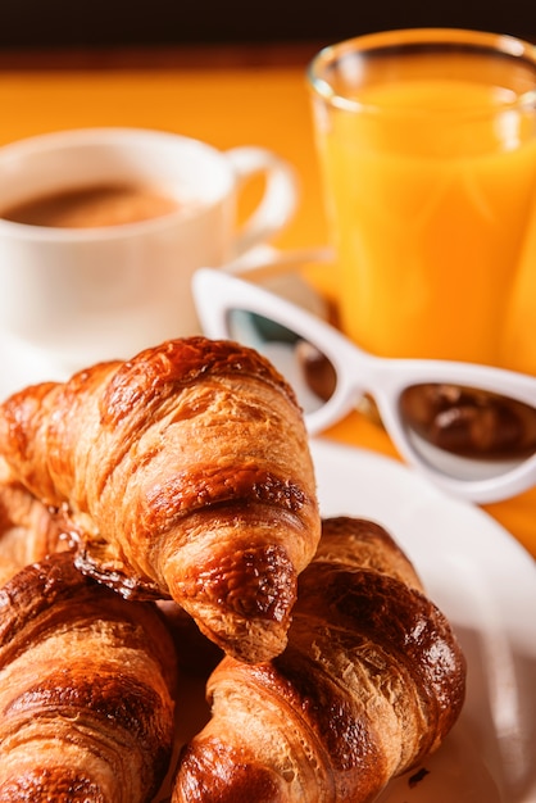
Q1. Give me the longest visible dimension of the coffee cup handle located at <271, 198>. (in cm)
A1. 4.2

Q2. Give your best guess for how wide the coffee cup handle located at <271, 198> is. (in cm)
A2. 2.6

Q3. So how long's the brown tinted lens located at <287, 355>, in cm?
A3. 5.5

